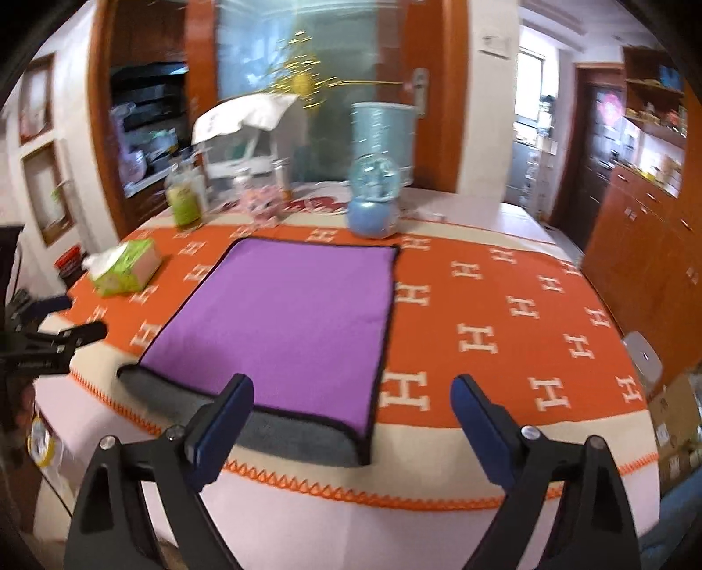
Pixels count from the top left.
### Length of the straight line joining the spot at pixel x=435, y=469 and the spot at pixel x=140, y=364?
[1] 81 mm
[2] 40 mm
[3] 326 mm
[4] 162 mm
3

### Is the spot at pixel x=231, y=229 in front of the spot at pixel x=141, y=185, as seen from the camera?
[1] No
[2] Yes
2

### i need the depth for the spot at pixel x=379, y=187
[1] 213 mm
[2] 885 mm
[3] 434 mm
[4] 105 mm
3

### Depth-wise, which is further back, the spot at pixel x=432, y=296 or the spot at pixel x=470, y=102?
[1] the spot at pixel x=432, y=296
[2] the spot at pixel x=470, y=102
2

